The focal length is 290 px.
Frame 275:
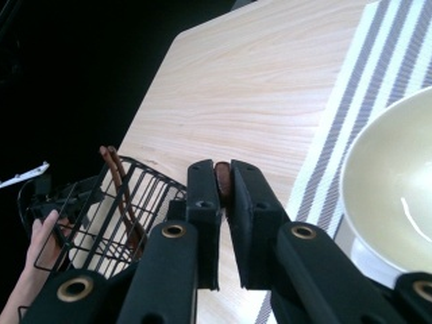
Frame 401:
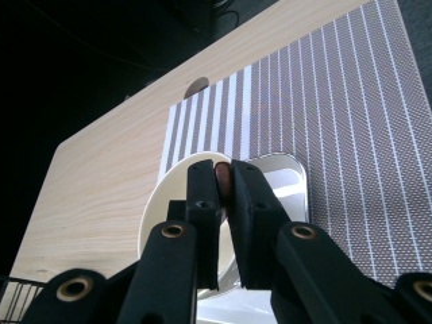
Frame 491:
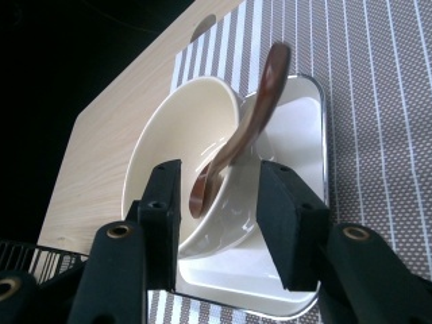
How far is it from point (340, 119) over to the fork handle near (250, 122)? ~9 centimeters
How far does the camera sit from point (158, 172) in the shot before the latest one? ~41 centimeters
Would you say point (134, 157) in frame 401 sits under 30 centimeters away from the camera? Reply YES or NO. NO
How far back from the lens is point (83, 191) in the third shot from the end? ~55 centimeters
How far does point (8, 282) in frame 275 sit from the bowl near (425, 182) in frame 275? ~141 centimeters
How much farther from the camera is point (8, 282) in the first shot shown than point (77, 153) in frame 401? 45 centimeters
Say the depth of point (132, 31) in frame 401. ~152 centimeters
